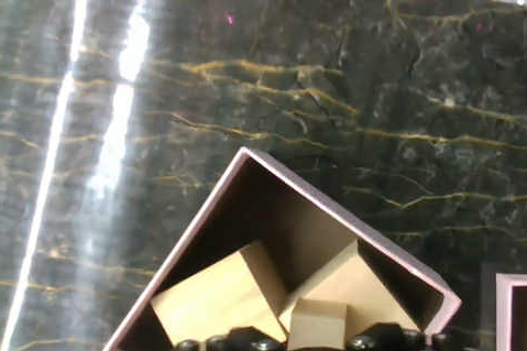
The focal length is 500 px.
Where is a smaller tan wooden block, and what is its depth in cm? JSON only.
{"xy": [233, 295], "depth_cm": 28.7}
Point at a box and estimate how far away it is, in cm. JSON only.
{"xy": [265, 207], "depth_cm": 34.5}
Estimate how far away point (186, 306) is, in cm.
28.9
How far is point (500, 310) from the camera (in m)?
0.33
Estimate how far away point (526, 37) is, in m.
0.33
